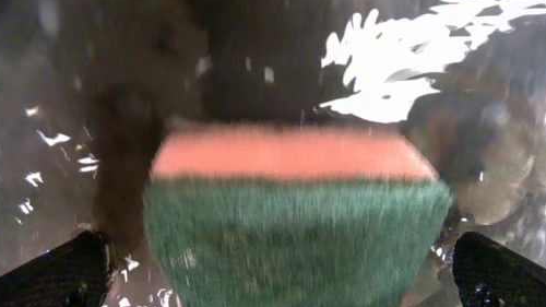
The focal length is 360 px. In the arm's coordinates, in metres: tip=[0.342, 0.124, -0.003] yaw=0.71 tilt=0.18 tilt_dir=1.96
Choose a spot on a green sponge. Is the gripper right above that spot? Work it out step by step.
Green sponge: pixel (274, 249)
Where the gripper would land: (280, 248)
Gap right in the picture ~ -0.002 m
Gap up in the picture ~ 0.013 m
Picture right, in the arm's axes = (cos(yaw), sin(yaw)) = (cos(0.71), sin(0.71)) = (0.758, 0.652)
Picture up, in the arm's axes = (-sin(yaw), cos(yaw)) = (-0.652, 0.758)
Move = gap right * picture right + gap up * picture up = -0.002 * (0.758, 0.652) + 0.013 * (-0.652, 0.758) = (-0.010, 0.009) m
Target = tip + move = (0.342, 0.124) + (-0.010, 0.009) = (0.332, 0.133) m
Distance to move = sqrt((-0.010)**2 + 0.009**2) = 0.013 m
Lined up (within 0.02 m)? 0.013 < 0.02, so yes
